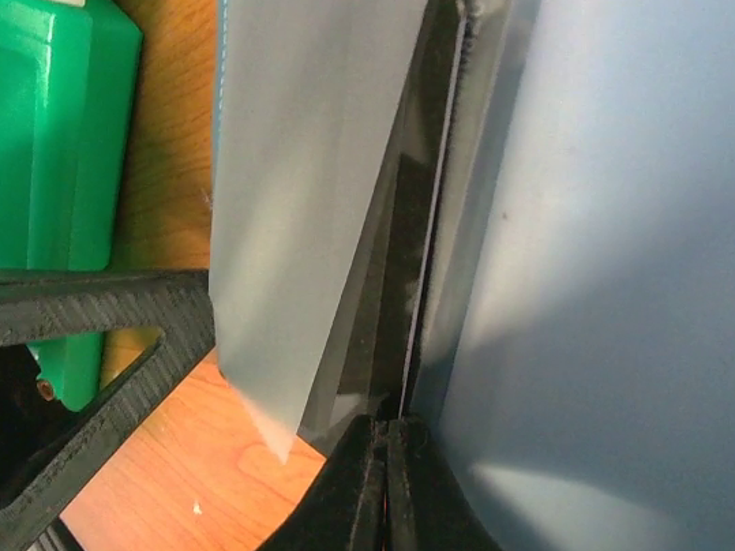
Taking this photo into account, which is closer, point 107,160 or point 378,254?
point 378,254

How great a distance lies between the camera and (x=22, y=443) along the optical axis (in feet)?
0.442

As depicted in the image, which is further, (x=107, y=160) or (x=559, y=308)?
(x=107, y=160)

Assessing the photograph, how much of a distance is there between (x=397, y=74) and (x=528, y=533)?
0.233 feet

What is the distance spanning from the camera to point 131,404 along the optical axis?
12.5 cm

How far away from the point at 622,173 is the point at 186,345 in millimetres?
103

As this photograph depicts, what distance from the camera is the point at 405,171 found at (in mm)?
81

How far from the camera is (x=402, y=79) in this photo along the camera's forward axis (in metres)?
0.078

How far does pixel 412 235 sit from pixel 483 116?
0.021 metres

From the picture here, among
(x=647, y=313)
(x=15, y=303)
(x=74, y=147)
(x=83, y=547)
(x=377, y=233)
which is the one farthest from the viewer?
(x=83, y=547)

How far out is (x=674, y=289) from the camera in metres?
0.060

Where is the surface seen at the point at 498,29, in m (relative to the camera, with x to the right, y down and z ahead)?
(0.018, -0.033, 0.070)

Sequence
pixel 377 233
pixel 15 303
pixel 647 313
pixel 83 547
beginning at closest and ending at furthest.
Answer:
pixel 647 313 → pixel 377 233 → pixel 15 303 → pixel 83 547

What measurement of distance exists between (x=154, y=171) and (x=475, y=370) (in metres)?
0.144

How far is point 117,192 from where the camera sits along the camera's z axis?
0.206 meters

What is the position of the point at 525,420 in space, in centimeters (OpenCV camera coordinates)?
(2.3, 2.1, 7.6)

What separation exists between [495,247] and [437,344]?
2.0 cm

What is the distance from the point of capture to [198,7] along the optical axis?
0.475ft

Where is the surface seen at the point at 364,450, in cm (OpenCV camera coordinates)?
(0.0, 2.5, 7.6)

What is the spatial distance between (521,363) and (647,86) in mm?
39

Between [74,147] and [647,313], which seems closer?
[647,313]

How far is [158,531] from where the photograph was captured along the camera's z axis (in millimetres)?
234

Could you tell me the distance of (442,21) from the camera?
0.241 ft
